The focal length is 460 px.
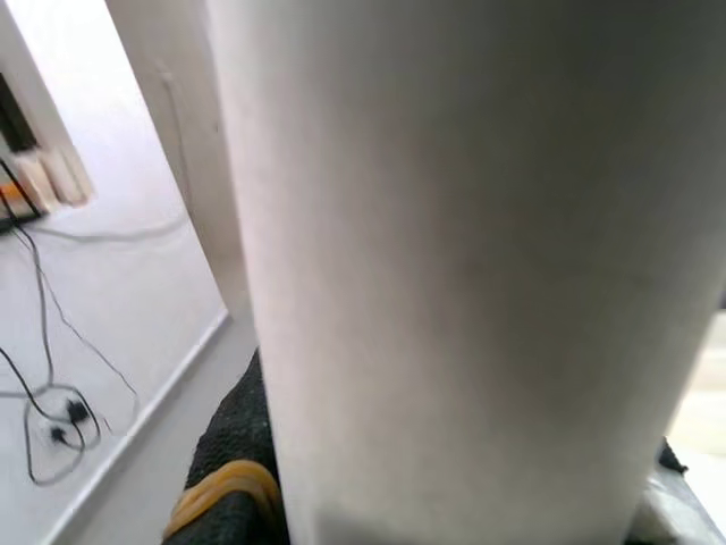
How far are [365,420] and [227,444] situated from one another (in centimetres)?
2.3

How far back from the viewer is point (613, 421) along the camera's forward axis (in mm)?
52

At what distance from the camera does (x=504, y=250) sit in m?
0.048

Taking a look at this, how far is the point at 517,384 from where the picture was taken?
5.1 centimetres

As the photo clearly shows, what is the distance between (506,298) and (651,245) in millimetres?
16

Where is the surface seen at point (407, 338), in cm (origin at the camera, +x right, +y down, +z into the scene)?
(0.5, 0.8, 5.1)

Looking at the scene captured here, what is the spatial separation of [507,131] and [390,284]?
0.020 metres

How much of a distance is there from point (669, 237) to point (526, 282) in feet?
0.052

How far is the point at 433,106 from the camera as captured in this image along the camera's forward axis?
0.046m

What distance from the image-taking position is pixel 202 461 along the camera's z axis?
6.3cm

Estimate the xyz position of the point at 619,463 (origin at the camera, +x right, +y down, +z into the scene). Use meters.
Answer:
(0.030, 0.024, 0.054)

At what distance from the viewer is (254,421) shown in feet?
0.217

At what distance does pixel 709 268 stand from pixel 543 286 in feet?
0.063

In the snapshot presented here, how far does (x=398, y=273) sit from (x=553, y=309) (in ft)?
0.056

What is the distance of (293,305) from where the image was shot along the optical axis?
54 millimetres

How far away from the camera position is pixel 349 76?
46 millimetres

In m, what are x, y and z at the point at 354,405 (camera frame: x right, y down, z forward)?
(-0.001, 0.016, 0.054)

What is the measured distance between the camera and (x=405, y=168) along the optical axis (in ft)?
0.154
